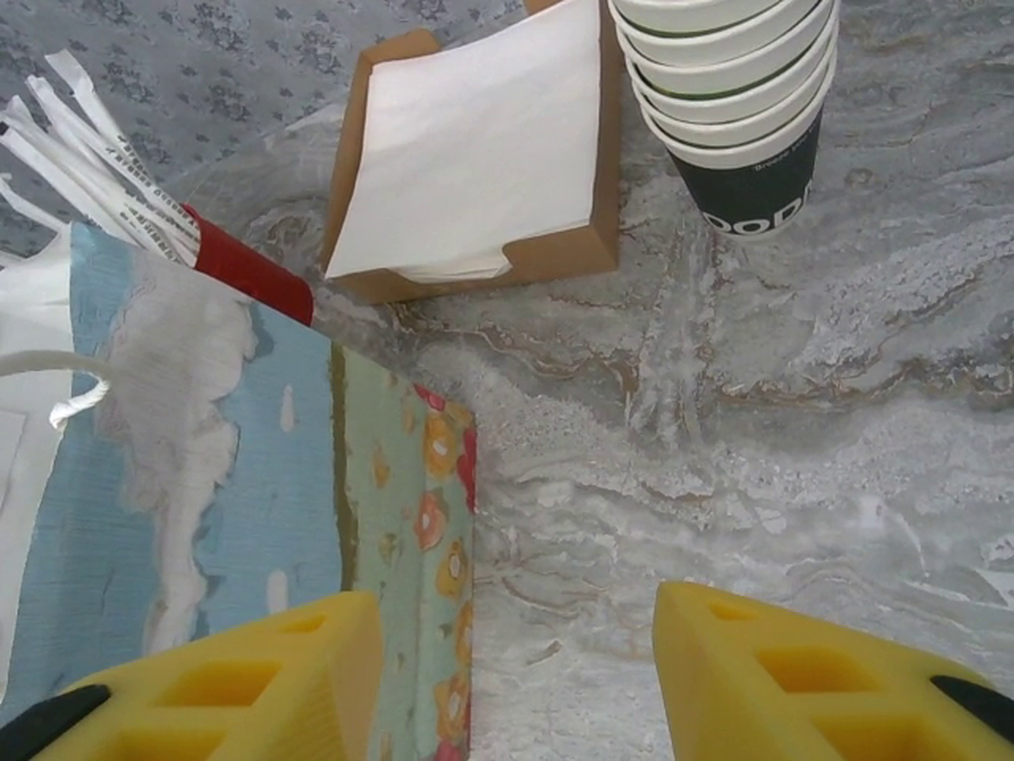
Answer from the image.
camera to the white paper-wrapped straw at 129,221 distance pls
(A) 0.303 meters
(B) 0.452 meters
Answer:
B
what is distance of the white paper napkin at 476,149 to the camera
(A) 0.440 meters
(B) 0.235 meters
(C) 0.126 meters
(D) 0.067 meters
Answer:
A
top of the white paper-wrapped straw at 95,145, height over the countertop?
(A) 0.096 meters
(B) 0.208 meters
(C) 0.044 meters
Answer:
B
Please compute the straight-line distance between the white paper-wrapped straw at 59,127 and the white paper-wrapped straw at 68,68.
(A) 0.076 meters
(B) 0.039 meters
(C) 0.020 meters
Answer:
B
